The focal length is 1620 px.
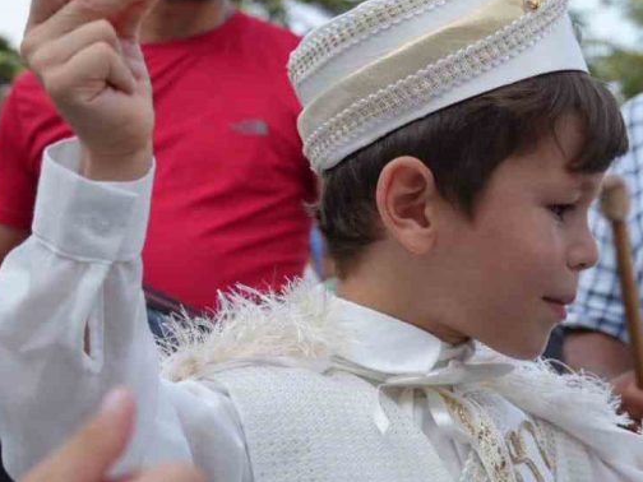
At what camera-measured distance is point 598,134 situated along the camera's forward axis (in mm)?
1986

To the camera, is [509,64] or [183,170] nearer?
[509,64]

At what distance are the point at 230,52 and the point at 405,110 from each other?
4.87 ft

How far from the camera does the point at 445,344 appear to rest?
77.6 inches

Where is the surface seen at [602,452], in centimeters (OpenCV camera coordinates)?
(37, 28, 211)

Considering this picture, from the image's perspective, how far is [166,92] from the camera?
334 cm

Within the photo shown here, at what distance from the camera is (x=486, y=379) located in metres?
2.02

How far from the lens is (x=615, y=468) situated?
211 cm

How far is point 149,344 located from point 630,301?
169 cm

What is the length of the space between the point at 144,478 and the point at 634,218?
2.79m

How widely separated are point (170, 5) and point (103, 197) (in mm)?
2028

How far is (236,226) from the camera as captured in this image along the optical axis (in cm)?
314

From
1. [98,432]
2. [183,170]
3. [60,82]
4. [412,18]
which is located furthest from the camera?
[183,170]

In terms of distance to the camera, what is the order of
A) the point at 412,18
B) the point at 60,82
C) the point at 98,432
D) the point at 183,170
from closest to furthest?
the point at 98,432
the point at 60,82
the point at 412,18
the point at 183,170

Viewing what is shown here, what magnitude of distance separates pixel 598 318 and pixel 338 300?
1.64 metres

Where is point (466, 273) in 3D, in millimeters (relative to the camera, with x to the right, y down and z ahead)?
(174, 39, 1946)

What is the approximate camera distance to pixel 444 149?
77.3 inches

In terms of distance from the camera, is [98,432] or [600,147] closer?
[98,432]

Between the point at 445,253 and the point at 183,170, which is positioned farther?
the point at 183,170

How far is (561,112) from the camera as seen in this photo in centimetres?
198

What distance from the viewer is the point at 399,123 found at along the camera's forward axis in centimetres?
197

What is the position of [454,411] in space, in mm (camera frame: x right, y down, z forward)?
(160, 205, 1943)

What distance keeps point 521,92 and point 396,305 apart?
11.9 inches
